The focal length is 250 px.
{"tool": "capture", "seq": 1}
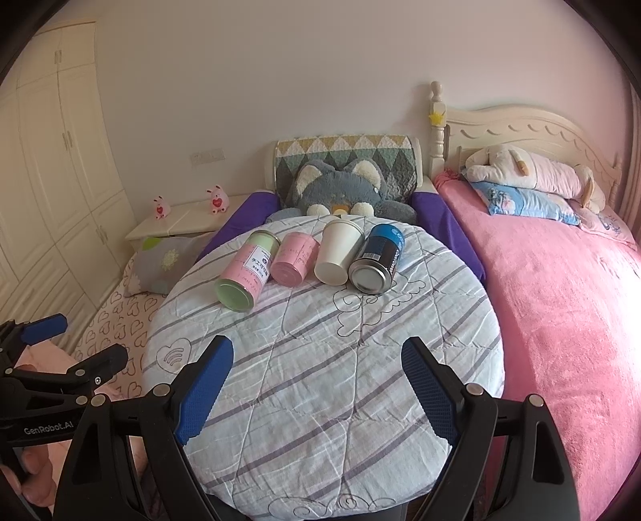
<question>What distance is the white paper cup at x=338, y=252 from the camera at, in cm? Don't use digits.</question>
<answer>thirty-six centimetres</answer>
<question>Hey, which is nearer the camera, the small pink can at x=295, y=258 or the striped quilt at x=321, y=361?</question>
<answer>the striped quilt</answer>
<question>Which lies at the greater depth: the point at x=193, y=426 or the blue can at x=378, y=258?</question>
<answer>the blue can at x=378, y=258</answer>
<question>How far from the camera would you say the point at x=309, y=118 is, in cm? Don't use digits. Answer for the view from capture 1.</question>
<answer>one hundred nine centimetres</answer>
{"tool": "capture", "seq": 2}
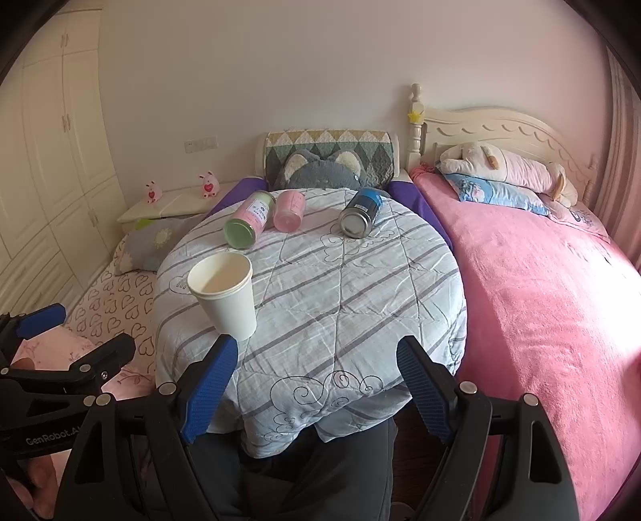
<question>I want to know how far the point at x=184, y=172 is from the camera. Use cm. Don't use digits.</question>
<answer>one hundred forty-five centimetres</answer>
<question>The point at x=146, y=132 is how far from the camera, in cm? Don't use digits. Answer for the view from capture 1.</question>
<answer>one hundred nineteen centimetres</answer>
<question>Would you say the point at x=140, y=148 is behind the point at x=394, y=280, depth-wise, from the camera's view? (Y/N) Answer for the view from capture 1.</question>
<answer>Y</answer>
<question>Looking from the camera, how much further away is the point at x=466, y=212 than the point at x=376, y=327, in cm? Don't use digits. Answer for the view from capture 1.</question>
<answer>fifty-one centimetres</answer>
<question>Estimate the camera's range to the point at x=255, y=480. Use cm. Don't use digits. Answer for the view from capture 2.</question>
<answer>thirty-four centimetres</answer>
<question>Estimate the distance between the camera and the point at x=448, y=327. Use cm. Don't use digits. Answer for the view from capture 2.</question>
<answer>thirty centimetres</answer>
